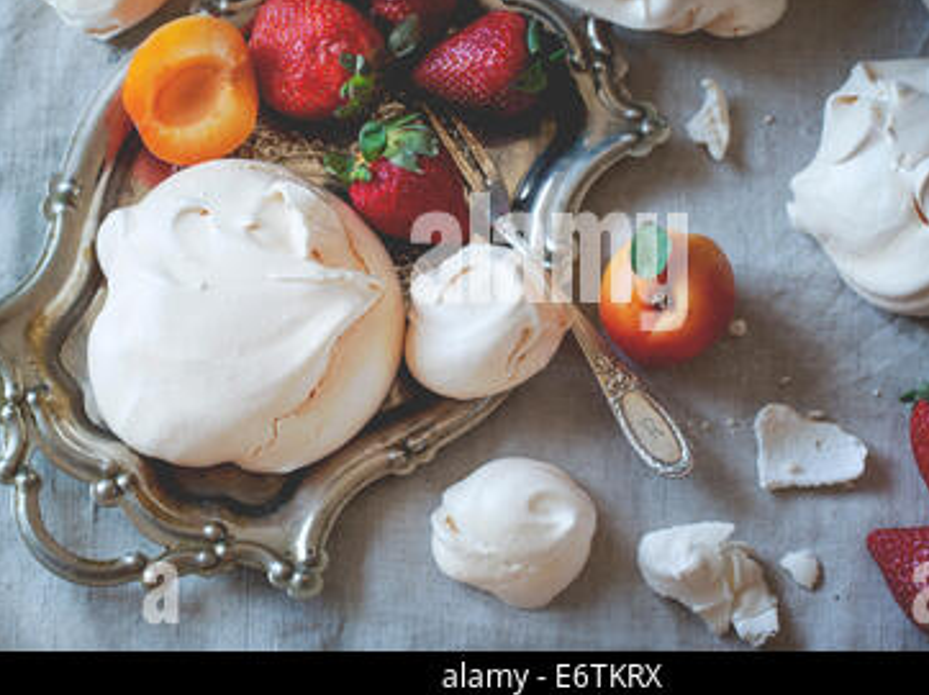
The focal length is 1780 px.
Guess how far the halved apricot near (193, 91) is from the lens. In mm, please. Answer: 532 mm
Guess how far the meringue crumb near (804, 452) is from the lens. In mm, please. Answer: 538 mm
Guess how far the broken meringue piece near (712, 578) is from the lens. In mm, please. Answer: 521 mm
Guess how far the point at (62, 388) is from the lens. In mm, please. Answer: 525 mm
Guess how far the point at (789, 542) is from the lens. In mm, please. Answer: 537 mm
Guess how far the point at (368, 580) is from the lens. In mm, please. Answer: 530 mm
